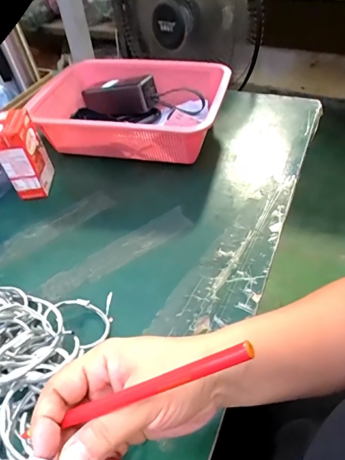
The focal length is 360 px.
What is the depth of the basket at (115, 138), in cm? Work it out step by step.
Edge pixels: (24, 105), (214, 120)
True span: about 31.8 cm
Span in pixels = sqrt((214 - 24)^2 + (120 - 105)^2) = 191 px
Depth = focal length * true span / span in pixels = 360 * 31.8 / 191 = 59.9 cm
